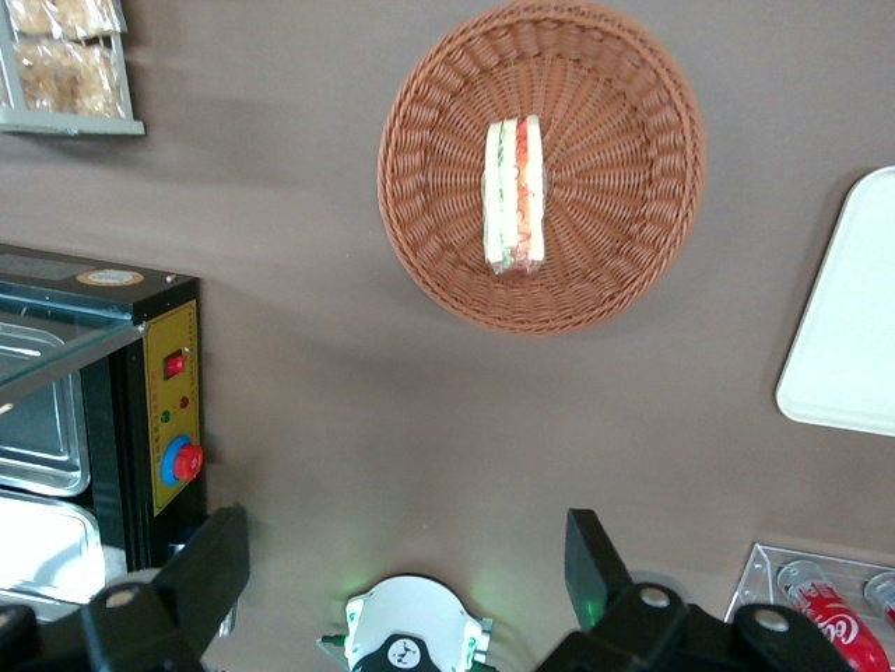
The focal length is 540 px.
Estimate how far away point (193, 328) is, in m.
0.617
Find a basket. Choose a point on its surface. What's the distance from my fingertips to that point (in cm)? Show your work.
Where the fingertips would meet: pixel (411, 517), depth ≈ 16.3 cm
Basket: pixel (574, 63), depth ≈ 49.6 cm
Ahead = object depth - fingertip depth = 49.6 - 16.3 = 33.3 cm
Right of the fingertips ≈ 12.5 cm
Down from the fingertips ≈ -30.9 cm
Total distance = √(ahead² + right² + down²) = √(33.3² + 12.5² + (-30.9)²) = 47.1 cm
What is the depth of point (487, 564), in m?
0.710
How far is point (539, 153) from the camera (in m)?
0.478
